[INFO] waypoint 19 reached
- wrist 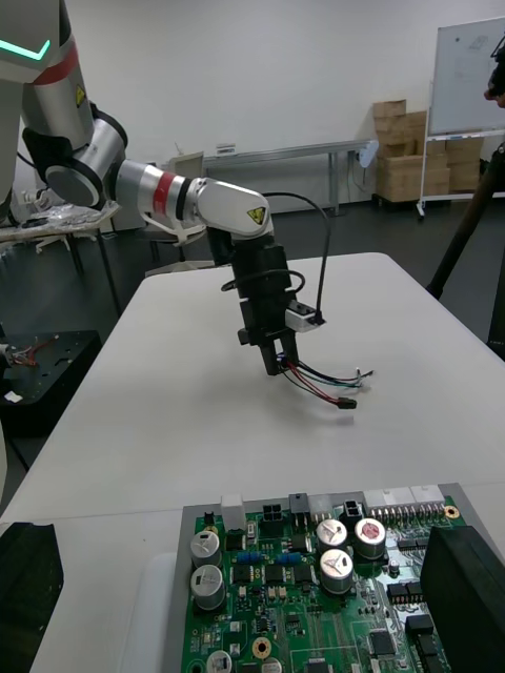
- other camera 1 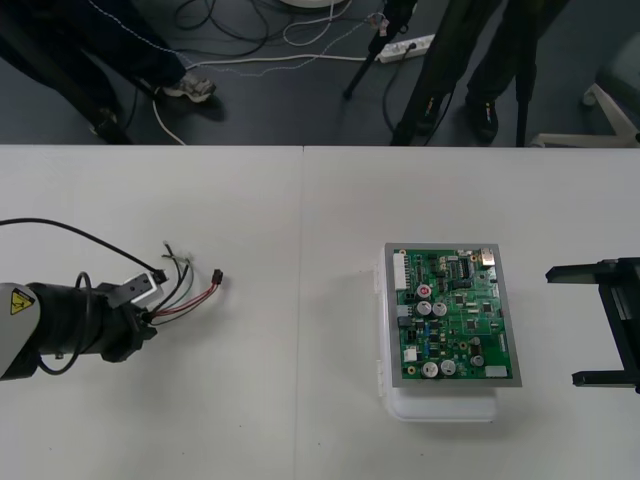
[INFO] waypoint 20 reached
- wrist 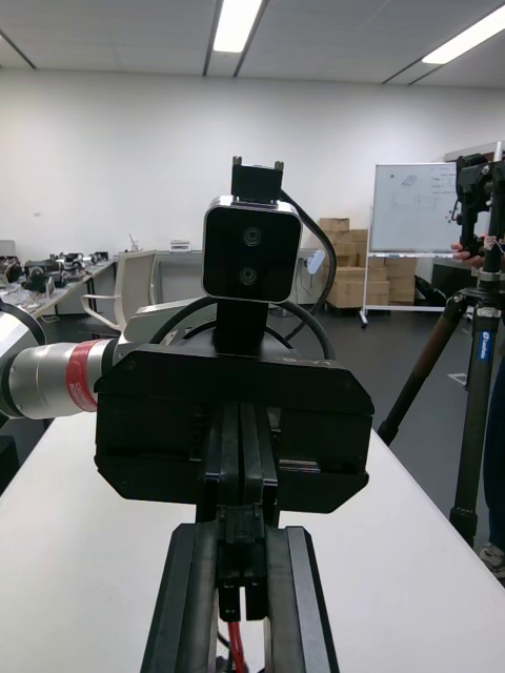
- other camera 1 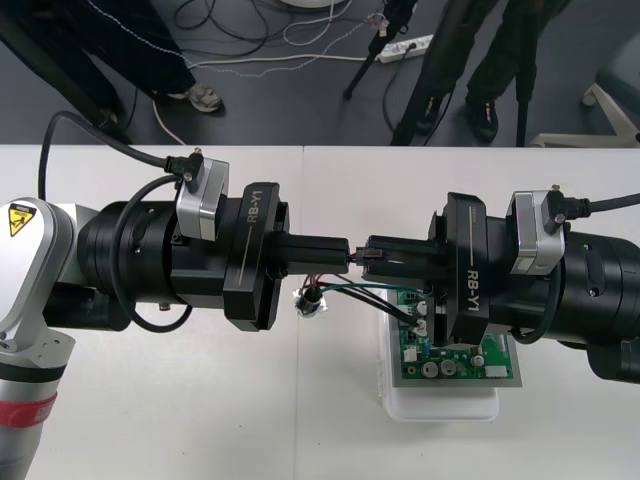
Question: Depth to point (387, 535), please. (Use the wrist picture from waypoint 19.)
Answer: I'd say 25.6cm.

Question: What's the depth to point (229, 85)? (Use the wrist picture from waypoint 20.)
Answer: It's about 464.6cm away.

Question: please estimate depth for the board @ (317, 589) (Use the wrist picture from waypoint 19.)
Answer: About 23.1cm from the camera.

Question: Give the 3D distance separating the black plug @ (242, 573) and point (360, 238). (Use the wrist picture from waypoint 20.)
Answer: Looks like 530.2cm.

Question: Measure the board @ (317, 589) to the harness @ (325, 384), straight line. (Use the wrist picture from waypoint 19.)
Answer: About 43.9cm apart.

